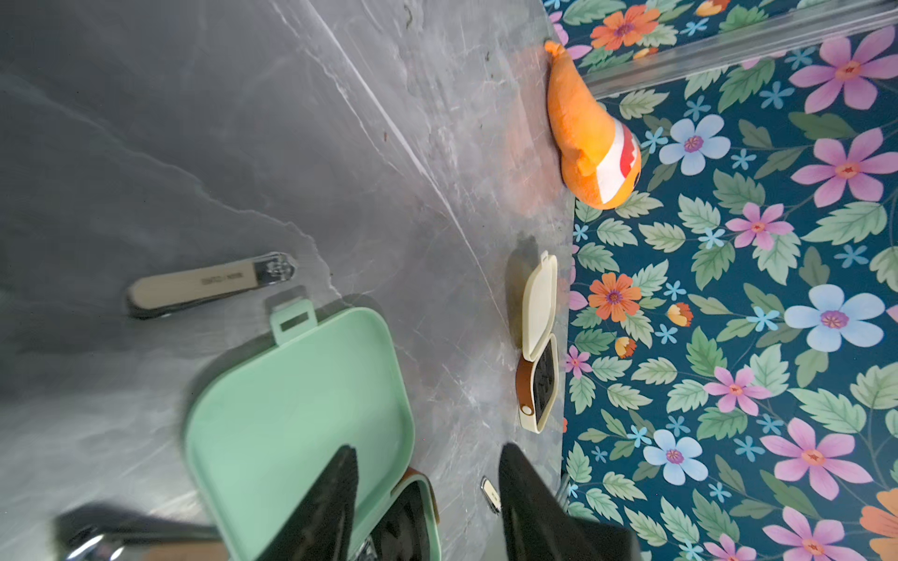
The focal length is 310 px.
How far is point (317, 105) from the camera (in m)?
0.15
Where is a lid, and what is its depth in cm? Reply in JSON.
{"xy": [540, 289], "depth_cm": 36.6}
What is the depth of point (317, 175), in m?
0.16
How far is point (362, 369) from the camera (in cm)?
18.7
